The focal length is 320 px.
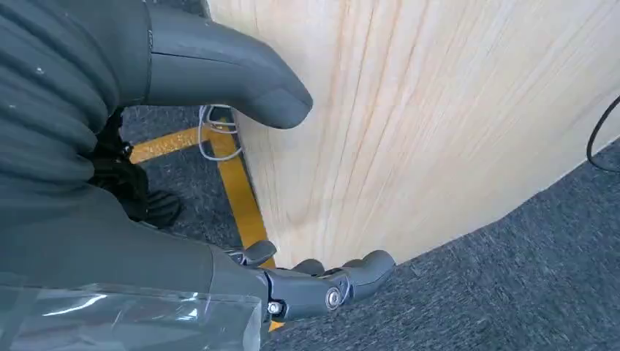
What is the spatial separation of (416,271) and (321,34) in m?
0.520

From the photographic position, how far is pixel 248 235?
2.041 feet

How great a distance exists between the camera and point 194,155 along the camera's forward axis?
0.685 meters

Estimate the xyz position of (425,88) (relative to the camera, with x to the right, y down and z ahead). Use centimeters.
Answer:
(6.4, -4.9, 17.5)

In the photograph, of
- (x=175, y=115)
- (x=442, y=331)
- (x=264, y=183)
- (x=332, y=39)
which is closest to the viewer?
(x=332, y=39)

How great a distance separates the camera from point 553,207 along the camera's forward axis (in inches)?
23.78

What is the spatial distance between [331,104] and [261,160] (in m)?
0.049

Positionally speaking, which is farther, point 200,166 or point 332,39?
point 200,166

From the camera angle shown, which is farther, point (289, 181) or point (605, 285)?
point (605, 285)

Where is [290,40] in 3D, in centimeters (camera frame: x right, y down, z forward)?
(-0.8, -5.3, 12.1)

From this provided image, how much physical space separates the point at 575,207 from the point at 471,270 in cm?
25.8

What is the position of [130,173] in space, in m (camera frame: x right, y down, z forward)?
(-0.181, -0.004, 0.317)

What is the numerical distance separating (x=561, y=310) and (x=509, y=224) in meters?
0.158

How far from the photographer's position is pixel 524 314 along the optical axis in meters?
0.528

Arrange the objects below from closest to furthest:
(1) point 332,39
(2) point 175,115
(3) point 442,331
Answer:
1. (1) point 332,39
2. (3) point 442,331
3. (2) point 175,115

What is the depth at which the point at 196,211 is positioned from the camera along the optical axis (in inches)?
24.99

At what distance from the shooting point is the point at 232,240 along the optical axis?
615 mm

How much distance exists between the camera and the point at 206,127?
71.8cm

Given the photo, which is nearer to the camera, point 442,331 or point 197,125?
point 442,331

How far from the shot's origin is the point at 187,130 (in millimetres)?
708

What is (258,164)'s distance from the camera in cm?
17.6

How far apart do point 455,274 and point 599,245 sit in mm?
286

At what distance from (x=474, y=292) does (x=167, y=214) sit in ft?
1.893
